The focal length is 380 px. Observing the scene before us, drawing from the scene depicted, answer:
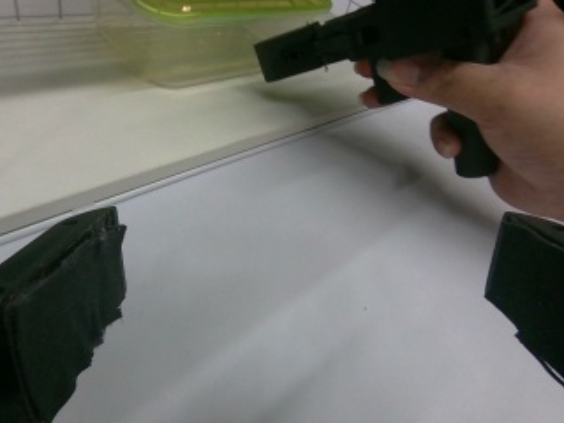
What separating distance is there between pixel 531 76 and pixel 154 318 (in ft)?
0.65

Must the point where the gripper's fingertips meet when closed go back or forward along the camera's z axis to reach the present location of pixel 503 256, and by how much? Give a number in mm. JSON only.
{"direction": "back", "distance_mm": 27}

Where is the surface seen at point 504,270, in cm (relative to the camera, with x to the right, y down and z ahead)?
(5.0, 1.3, 8.6)

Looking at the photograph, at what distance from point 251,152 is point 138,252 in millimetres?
97

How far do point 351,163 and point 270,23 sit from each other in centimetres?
10.6

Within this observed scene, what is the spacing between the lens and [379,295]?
0.19 meters

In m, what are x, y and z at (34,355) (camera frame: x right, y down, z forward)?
(-0.038, 0.022, 0.057)

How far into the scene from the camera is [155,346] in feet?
0.46

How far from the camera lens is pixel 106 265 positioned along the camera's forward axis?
7.8 cm

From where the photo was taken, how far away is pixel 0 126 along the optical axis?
17.1cm

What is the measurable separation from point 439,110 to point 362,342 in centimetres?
27.3

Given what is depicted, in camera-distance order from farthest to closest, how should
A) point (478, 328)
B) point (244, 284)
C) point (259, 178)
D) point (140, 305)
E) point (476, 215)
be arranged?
point (476, 215) → point (259, 178) → point (478, 328) → point (244, 284) → point (140, 305)

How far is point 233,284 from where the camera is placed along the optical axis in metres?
0.17

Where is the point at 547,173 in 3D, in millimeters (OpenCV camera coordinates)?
(132, -19, 194)

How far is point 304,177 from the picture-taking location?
23.3cm

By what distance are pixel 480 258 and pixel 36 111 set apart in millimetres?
255

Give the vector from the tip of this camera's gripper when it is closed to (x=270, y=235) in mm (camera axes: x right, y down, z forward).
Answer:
(-12, 4, 80)

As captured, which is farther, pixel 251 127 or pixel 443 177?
pixel 443 177

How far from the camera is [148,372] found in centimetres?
13.2

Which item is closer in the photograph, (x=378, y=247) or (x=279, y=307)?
(x=279, y=307)

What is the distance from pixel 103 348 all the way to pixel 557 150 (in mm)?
214

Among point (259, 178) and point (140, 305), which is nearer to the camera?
point (140, 305)

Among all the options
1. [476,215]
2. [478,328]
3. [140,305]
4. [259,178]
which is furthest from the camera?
[476,215]

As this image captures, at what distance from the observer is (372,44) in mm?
186

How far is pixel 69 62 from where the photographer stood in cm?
22.1

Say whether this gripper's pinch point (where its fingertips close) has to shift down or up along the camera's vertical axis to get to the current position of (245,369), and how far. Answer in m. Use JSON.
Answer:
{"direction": "down", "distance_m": 0.052}

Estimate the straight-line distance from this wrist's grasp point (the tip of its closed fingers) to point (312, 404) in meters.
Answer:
0.07
